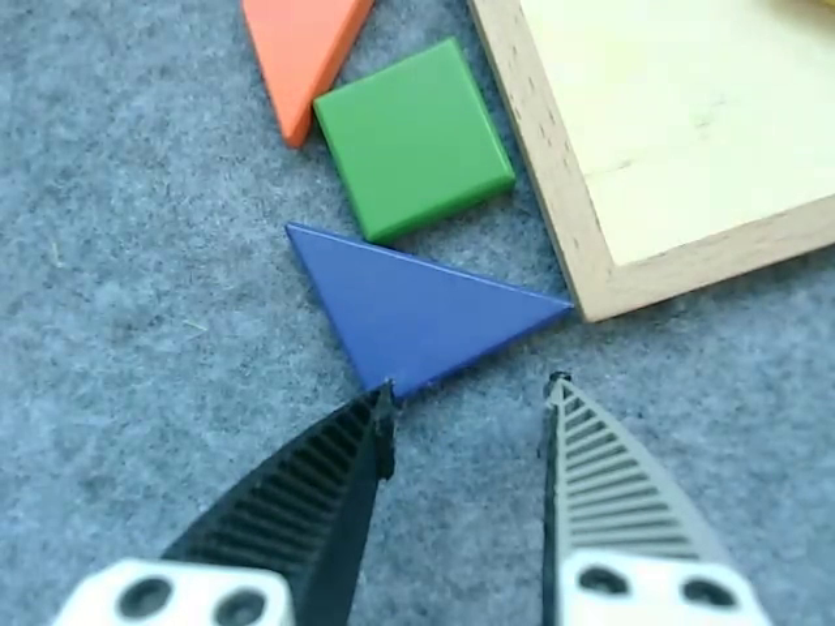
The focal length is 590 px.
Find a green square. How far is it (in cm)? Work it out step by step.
Location: (419, 153)
Edge pixels: (382, 70), (444, 217)
Apparent span = sqrt((444 - 382)^2 + (217 - 70)^2) = 160 px
Physical span ≈ 3.5 cm
Distance from the camera = focal length * physical span / apparent span = 590 * 3.5 / 160 = 12.9 cm
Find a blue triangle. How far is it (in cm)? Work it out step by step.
Location: (412, 320)
Edge pixels: (394, 386), (430, 264)
Apparent span = sqrt((430 - 394)^2 + (386 - 264)^2) = 127 px
Physical span ≈ 2.7 cm
Distance from the camera = focal length * physical span / apparent span = 590 * 2.7 / 127 = 12.5 cm
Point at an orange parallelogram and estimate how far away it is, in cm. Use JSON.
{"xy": [303, 38], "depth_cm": 13.1}
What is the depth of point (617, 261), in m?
0.126
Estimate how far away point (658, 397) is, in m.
0.126
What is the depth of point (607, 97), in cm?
12.9
